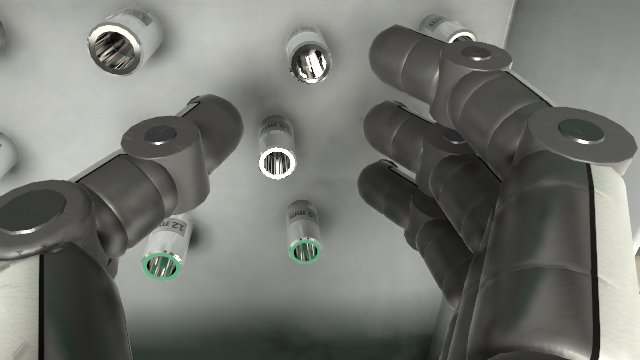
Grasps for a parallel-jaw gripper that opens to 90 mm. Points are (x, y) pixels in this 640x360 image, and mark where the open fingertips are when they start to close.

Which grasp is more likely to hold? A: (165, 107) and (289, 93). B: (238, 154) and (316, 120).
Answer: B

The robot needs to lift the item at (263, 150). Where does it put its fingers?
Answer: [[236, 138], [316, 136]]

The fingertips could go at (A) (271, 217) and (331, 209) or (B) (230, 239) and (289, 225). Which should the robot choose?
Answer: A

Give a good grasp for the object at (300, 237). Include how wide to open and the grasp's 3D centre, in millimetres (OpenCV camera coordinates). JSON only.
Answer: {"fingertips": [[267, 224], [337, 216]], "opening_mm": 40, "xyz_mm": [-10, 23, 247]}

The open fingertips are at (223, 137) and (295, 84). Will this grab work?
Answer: No

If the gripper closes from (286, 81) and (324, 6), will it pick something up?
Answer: Yes

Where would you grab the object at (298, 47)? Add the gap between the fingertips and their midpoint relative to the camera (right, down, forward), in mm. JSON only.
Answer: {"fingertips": [[263, 60], [348, 34]], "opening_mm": 41, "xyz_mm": [-7, -61, 198]}

